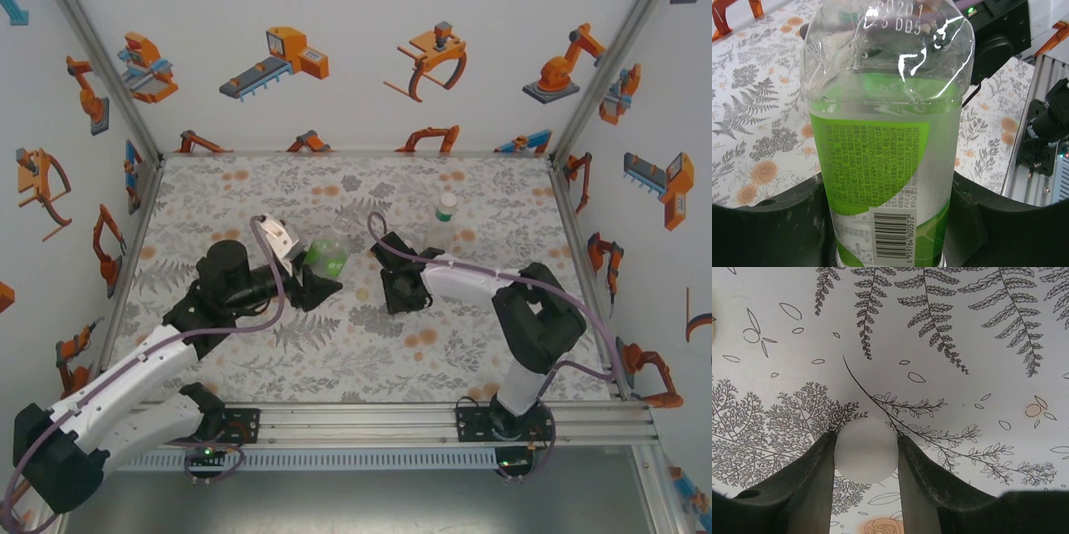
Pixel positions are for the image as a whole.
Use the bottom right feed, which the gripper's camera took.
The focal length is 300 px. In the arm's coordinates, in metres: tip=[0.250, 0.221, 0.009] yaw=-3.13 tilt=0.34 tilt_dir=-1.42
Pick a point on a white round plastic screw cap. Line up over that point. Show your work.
White round plastic screw cap: at (867, 456)
Where the gripper would land: (867, 439)
Offset right in the image ≈ 0.001 m
Offset up in the image ≈ 0.000 m
Image right, in the arm's axes = (cos(yaw), sin(yaw)) = (cos(-3.13), sin(-3.13)) = (-1.000, -0.012)
Image up, in the arm's axes = (-sin(yaw), cos(yaw)) = (0.012, -1.000)
Move = offset right · image right + offset up · image up = 0.001 · (-1.000, -0.012) + 0.000 · (0.012, -1.000) = (-0.001, 0.000) m
New position = tip + move = (0.250, 0.221) + (-0.001, 0.000) = (0.249, 0.221) m
Distance to move = √((-0.001)² + 0.000²) = 0.001 m
Lined up before moving (within 0.02 m)? 0.001 < 0.02, so yes
